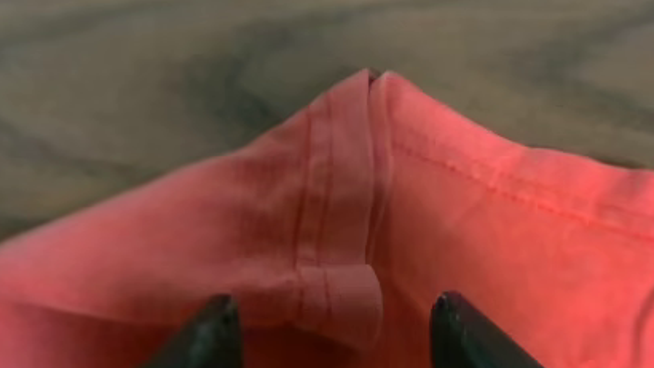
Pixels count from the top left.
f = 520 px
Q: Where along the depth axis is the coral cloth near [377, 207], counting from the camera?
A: approximately 13.7 cm
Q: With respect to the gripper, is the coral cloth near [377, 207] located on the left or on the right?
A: right
